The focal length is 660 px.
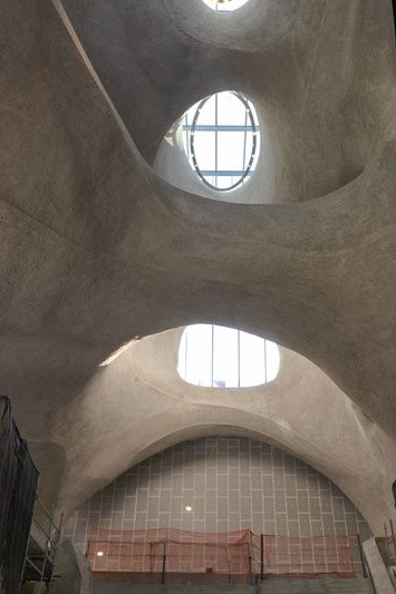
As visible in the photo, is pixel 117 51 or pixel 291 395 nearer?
pixel 117 51

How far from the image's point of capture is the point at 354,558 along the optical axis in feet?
56.6

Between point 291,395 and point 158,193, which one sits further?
point 291,395

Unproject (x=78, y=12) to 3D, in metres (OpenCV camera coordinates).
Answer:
(-2.09, -4.98, 11.34)

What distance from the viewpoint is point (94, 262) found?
389 inches

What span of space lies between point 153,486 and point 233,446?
8.57 ft

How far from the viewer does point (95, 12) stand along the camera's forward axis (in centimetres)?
1180

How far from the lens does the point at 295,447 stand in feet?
59.7

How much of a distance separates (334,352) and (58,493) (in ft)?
26.7

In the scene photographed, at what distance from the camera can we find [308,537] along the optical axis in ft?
58.3

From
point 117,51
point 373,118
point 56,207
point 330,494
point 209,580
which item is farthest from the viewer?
point 330,494

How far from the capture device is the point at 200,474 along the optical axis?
1952 centimetres

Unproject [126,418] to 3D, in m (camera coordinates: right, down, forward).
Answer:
(-1.80, 3.06, 17.01)

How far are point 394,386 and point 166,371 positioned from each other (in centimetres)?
922

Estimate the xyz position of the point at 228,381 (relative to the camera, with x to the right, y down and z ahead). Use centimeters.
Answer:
(97, 270, 2135)

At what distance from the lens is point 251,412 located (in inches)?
721

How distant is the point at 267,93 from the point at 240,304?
555 centimetres

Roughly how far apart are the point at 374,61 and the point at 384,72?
0.30 meters

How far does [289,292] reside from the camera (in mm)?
10770

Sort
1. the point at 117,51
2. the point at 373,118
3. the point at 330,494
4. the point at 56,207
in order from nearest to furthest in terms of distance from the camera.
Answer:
the point at 56,207, the point at 373,118, the point at 117,51, the point at 330,494

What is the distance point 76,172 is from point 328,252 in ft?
12.6

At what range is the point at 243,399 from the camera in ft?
61.0

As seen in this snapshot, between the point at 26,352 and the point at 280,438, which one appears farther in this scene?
the point at 280,438
